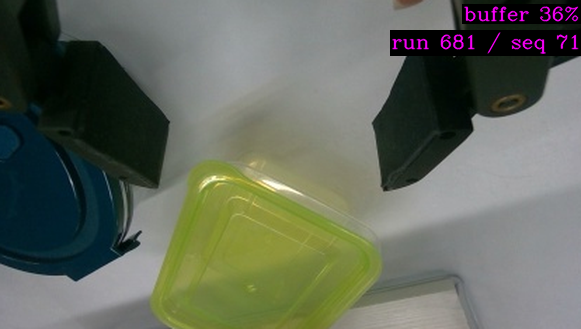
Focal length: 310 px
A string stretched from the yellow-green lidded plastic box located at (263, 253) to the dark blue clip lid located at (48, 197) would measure 11.8 cm.
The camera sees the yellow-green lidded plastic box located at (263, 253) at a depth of 17.9 cm.
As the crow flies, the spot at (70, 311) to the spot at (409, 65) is 42.5 cm.
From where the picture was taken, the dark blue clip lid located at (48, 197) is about 15.9 cm away.
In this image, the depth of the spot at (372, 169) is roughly 18.8 cm.
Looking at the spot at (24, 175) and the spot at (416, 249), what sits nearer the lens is the spot at (24, 175).
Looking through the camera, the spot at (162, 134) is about 10.7 cm away.
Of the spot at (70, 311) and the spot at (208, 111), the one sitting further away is the spot at (70, 311).
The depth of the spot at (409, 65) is 8.2 cm.
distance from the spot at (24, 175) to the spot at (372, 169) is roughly 19.0 cm
